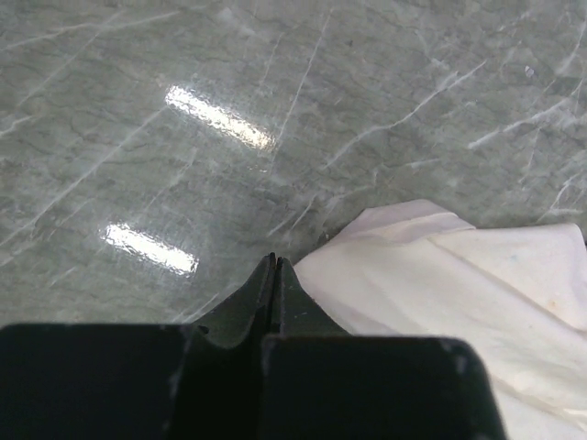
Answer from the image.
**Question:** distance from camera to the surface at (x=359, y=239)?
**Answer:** Approximately 24.0 centimetres.

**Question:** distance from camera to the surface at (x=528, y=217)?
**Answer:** Approximately 26.0 centimetres.

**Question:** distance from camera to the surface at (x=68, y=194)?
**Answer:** Approximately 20.9 centimetres.

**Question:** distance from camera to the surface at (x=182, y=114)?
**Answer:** Approximately 21.2 centimetres.

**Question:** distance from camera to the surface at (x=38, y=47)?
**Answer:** Approximately 19.6 centimetres.

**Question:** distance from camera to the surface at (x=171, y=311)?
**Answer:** Approximately 22.9 centimetres.

